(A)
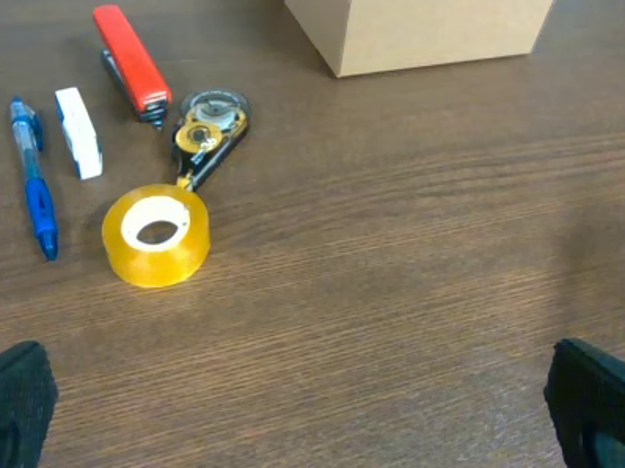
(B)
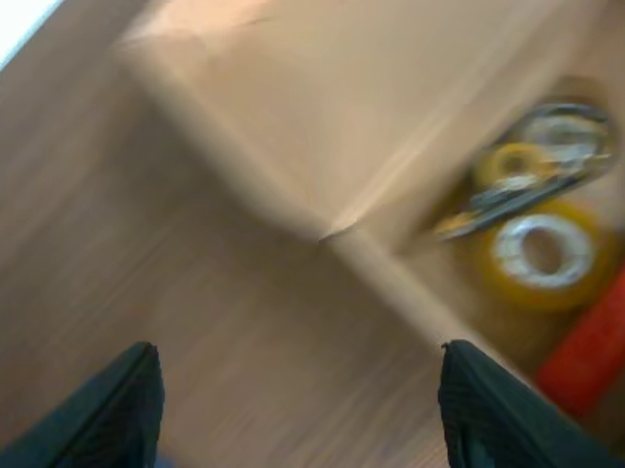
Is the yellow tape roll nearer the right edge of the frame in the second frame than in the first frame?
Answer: yes
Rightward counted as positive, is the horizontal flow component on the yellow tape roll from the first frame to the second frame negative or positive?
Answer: positive
